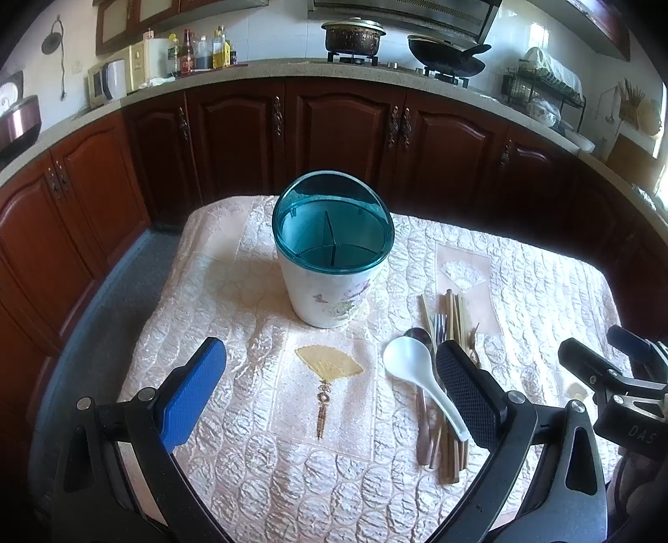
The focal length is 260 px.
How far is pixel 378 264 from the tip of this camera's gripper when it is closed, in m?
0.113

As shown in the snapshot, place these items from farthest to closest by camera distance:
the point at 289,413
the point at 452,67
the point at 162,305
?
the point at 452,67 → the point at 162,305 → the point at 289,413

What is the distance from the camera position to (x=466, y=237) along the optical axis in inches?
14.34

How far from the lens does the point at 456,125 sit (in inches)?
27.14

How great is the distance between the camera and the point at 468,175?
31.68 inches

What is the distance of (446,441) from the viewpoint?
0.666 feet

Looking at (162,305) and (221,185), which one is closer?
(162,305)

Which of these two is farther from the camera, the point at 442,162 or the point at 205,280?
the point at 442,162

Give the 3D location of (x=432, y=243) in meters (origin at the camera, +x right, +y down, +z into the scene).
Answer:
(0.152, -0.045, 0.363)

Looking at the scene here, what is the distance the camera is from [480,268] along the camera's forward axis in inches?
13.94

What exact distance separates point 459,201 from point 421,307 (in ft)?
2.472

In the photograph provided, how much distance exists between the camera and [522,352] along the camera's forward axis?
278 millimetres

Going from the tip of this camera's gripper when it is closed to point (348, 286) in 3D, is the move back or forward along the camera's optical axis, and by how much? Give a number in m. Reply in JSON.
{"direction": "forward", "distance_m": 0.099}

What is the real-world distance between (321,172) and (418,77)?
2.151ft

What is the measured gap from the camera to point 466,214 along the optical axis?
91.8 centimetres

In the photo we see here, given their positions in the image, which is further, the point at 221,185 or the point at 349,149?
the point at 221,185

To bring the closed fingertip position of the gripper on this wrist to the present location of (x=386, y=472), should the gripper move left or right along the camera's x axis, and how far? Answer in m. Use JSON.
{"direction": "right", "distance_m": 0.052}

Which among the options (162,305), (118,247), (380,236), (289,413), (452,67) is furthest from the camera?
(118,247)

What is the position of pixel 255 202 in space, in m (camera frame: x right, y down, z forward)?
(-0.117, -0.112, 0.381)

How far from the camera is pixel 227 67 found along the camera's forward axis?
0.805 m

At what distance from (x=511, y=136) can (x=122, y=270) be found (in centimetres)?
177.7

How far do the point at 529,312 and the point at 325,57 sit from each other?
135.6cm

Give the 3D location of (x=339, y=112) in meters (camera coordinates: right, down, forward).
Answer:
(0.028, -0.528, 0.727)

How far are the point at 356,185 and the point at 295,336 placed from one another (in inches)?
7.16

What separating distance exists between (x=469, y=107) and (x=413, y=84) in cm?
20.8

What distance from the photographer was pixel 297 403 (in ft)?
0.752

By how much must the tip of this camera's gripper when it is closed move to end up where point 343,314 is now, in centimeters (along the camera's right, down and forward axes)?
(1.5, 1.0, 14.9)
